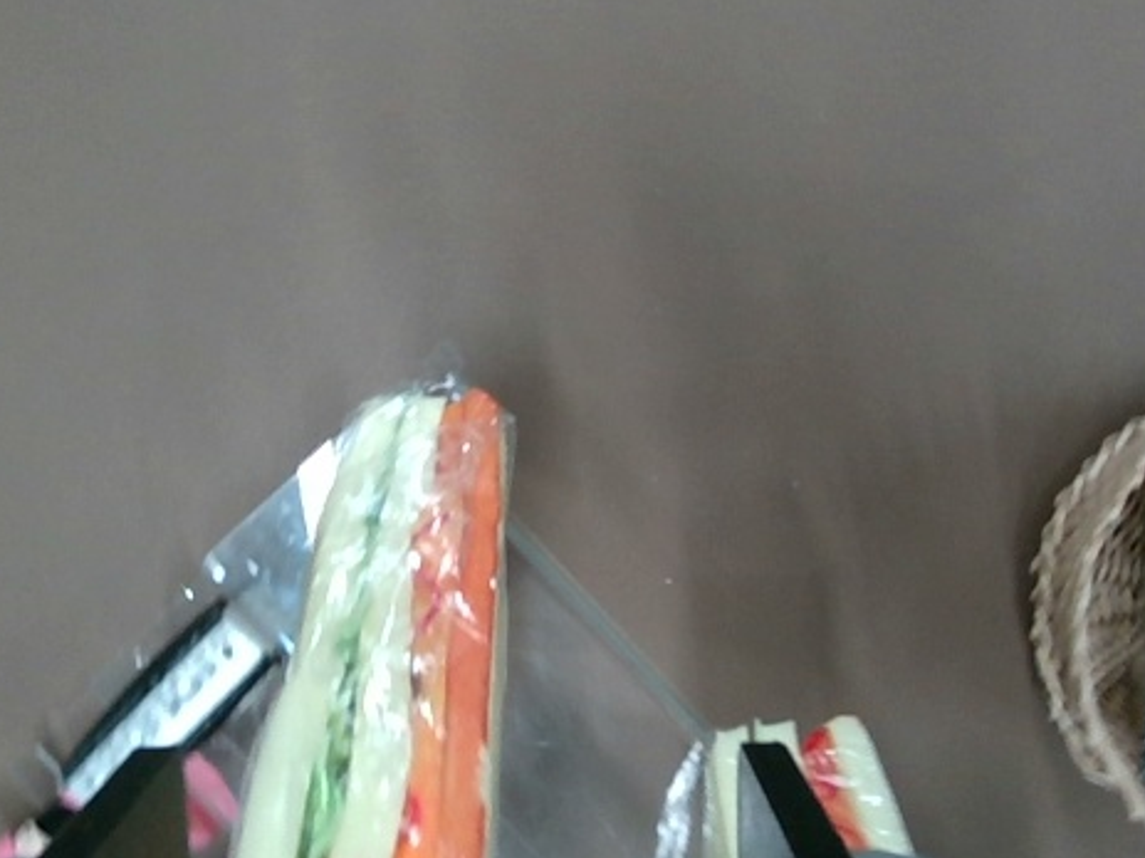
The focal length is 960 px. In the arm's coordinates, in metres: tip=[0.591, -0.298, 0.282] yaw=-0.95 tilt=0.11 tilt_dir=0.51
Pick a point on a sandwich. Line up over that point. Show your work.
Sandwich: at (379, 673)
Spot straight below the gripper: (489, 637)
Offset right in the picture ~ -0.024 m
Offset up in the picture ~ -0.005 m
Picture right, in the arm's axes = (cos(yaw), sin(yaw)) = (cos(-0.95), sin(-0.95)) = (0.582, -0.813)
Picture up, in the arm's axes = (-sin(yaw), cos(yaw)) = (0.813, 0.582)
Move = offset right * picture right + offset up * picture up = -0.024 * (0.582, -0.813) + (-0.005) * (0.813, 0.582) = (-0.018, 0.017) m
New position = tip + move = (0.591, -0.298) + (-0.018, 0.017) = (0.573, -0.281) m
Distance to move = sqrt((-0.018)**2 + 0.017**2) = 0.025 m
Lined up before moving (within 0.02 m)? 0.025 >= 0.02, so no
